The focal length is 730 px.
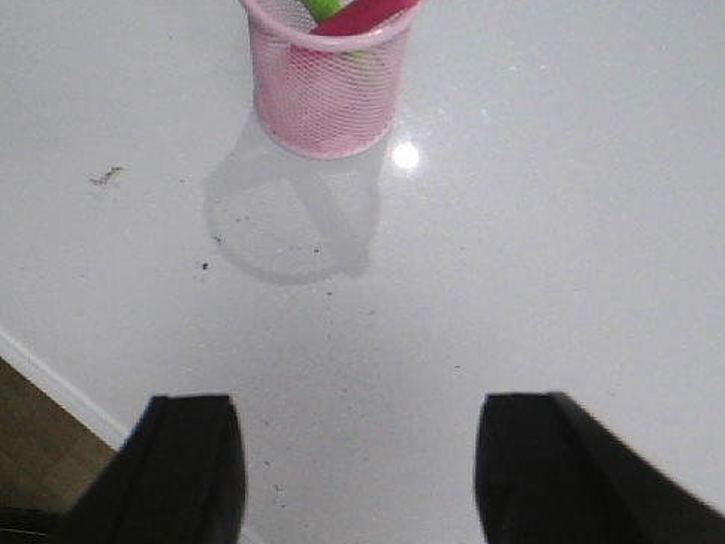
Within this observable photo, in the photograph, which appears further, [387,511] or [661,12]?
[661,12]

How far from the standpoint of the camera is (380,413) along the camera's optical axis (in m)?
0.350

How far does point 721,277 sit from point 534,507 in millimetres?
345

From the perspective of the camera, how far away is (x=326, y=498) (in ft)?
1.093

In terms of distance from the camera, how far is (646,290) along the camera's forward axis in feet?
1.268

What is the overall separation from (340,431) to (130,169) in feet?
0.584

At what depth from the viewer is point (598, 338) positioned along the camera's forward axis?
1.227 ft

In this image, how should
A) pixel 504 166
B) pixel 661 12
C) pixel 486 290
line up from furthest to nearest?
pixel 661 12 > pixel 504 166 > pixel 486 290

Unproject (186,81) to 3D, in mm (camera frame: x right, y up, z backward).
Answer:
(-101, 109, -416)

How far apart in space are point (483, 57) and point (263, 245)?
17.8 cm

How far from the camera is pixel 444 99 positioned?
0.425 m

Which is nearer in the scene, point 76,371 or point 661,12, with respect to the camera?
point 76,371

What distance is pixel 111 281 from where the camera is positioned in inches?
14.38

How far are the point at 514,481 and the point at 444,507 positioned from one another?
25.3 centimetres

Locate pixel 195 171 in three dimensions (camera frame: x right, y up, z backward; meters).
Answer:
(-0.090, 0.054, -0.394)

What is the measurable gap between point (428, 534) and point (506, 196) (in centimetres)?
17.9

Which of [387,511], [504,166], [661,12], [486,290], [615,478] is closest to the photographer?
[615,478]

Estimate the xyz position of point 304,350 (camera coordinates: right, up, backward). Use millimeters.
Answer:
(-28, -38, -359)

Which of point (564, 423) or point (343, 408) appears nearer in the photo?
point (564, 423)

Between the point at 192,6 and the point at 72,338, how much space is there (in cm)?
21.3

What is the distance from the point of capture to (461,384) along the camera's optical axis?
359 millimetres

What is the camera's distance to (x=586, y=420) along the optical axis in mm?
102

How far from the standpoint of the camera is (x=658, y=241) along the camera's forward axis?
39.9 centimetres
